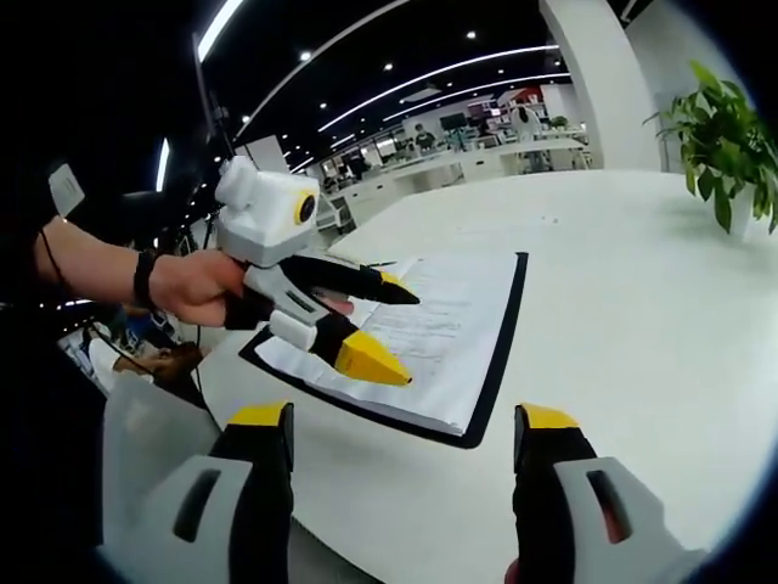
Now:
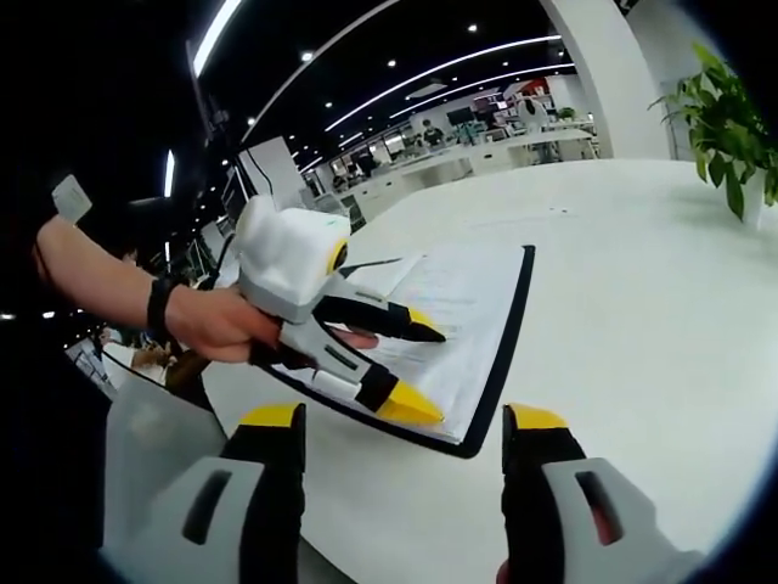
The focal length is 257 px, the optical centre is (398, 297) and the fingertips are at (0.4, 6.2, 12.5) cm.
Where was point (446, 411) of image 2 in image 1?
[447, 404]
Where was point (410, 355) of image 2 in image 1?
[412, 352]
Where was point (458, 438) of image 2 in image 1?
[461, 430]
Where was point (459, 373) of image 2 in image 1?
[458, 369]
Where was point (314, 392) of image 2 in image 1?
[300, 380]
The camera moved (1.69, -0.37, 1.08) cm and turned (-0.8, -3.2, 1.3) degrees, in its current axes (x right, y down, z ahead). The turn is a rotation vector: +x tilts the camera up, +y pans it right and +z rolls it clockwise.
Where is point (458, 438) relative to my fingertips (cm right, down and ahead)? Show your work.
In image 1: (461, 430)
Lens distortion: large, but it has little effect on this depth
Without the rotation = (461, 430) rotated by (0.8, 3.2, -1.3) degrees = (479, 426)
Shift in x = 479 - 458 = 21 px
Pixels from centre = 479 - 398 = 81 px
Depth = (focal length * move right - pixels from centre * move ahead) / shift = (257 * 1.69 - 81 * 1.08) / 21 = (434.33 - 87.48) / 21 = 346.85 / 21 = 16.5 cm
Right of the camera ≈ 4.4 cm
Down from the camera ≈ 10.3 cm
From the fingertips = (right, down, depth) - fingertips = (4.4, 10.3, 16.5) - (0.4, 6.2, 12.5) = (4.0, 4.1, 4.0) cm
Would closing now pinch that exact spot? no
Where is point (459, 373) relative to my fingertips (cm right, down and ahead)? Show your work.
In image 1: (458, 369)
Lens distortion: small
Without the rotation = (458, 369) rotated by (0.8, 3.2, -1.3) degrees = (475, 365)
Shift in x = 475 - 459 = 16 px
Pixels from centre = 475 - 398 = 77 px
Depth = (focal length * move right - pixels from centre * move ahead) / shift = (257 * 1.69 - 77 * 1.08) / 16 = (434.33 - 83.16) / 16 = 351.17 / 16 = 21.9 cm
Right of the camera ≈ 5.5 cm
Down from the camera ≈ 6.8 cm
From the fingertips = (right, down, depth) - fingertips = (5.5, 6.8, 21.9) - (0.4, 6.2, 12.5) = (5.1, 0.6, 9.4) cm
Would closing now pinch that exact spot? no
